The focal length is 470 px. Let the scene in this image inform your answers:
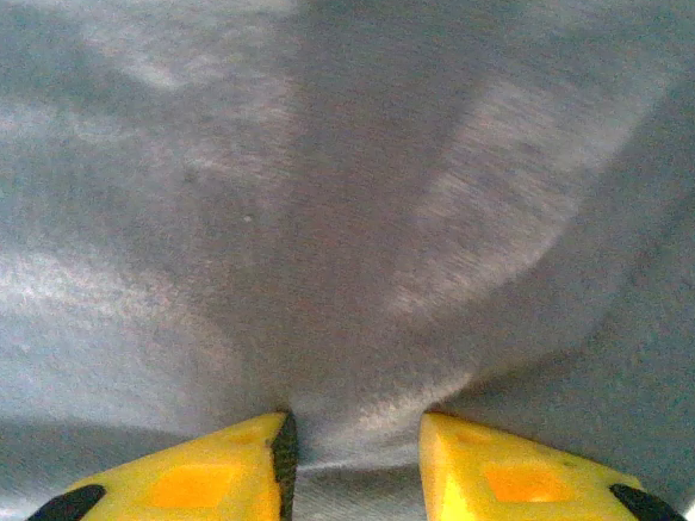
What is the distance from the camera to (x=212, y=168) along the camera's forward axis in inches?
2.89

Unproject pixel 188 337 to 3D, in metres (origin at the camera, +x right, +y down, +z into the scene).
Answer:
(-0.030, 0.014, 0.088)

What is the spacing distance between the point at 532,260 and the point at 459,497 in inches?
1.46

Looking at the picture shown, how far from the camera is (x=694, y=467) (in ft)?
0.293

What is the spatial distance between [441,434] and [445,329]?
0.018 m

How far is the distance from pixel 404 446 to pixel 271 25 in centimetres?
7.9

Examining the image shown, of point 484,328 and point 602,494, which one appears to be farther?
point 484,328

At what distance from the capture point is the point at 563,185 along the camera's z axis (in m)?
0.069

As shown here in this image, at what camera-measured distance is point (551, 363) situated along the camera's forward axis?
0.270ft

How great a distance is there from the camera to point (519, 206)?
71mm

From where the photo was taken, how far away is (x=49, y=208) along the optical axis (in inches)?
3.12

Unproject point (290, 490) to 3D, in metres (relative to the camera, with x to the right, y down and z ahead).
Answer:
(-0.011, 0.043, 0.088)

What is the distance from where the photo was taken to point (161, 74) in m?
0.068

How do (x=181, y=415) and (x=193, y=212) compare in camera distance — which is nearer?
(x=193, y=212)

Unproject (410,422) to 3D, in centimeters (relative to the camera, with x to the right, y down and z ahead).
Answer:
(1.2, 3.2, 9.2)

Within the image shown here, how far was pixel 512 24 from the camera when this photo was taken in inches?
2.39

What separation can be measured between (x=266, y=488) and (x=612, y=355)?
62mm

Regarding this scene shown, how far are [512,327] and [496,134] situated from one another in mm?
33

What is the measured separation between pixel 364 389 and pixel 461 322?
0.023 meters

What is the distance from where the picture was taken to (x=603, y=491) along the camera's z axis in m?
0.061
